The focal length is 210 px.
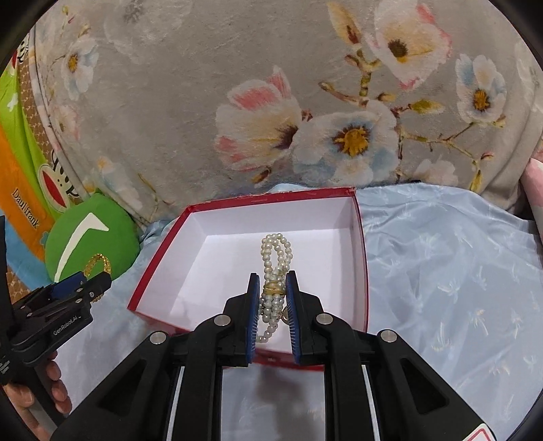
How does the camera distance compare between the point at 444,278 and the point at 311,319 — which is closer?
the point at 311,319

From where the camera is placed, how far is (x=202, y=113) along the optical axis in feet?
1.052

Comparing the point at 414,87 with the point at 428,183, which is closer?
the point at 414,87

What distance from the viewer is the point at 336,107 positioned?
0.295m

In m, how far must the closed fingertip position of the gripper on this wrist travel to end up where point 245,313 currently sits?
0.050

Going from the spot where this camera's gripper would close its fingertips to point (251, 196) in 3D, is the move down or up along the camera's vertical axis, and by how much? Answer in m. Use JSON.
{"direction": "up", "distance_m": 0.091}

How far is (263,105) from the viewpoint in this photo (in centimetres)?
30.7

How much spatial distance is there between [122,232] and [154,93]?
0.393 metres

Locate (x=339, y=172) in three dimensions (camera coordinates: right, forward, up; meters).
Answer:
(0.133, 0.395, 0.111)

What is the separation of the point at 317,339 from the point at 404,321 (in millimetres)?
243

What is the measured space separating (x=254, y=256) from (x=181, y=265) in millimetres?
147

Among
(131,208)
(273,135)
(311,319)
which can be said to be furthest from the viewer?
(131,208)

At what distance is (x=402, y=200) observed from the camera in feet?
1.184

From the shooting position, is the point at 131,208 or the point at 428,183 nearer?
the point at 428,183

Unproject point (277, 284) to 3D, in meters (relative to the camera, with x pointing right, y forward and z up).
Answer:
(0.002, 0.116, -0.032)

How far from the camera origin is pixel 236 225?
0.421 meters

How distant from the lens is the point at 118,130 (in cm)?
33.5

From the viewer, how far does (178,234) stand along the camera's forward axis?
1.242 ft

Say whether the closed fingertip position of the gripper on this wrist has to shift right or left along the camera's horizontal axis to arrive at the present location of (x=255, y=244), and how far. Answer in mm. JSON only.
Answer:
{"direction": "left", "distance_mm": 36}

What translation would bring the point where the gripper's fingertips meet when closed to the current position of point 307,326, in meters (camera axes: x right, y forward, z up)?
(0.012, -0.057, -0.001)

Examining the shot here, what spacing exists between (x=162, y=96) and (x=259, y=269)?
367 millimetres

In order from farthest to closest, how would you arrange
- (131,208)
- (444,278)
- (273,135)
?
(131,208)
(273,135)
(444,278)

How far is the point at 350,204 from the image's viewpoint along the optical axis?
0.324 metres

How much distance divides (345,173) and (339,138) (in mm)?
79

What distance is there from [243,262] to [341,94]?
13.33 inches

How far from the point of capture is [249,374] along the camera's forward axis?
23.0 cm

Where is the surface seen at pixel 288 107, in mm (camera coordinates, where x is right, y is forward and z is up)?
(27, 308, 200)
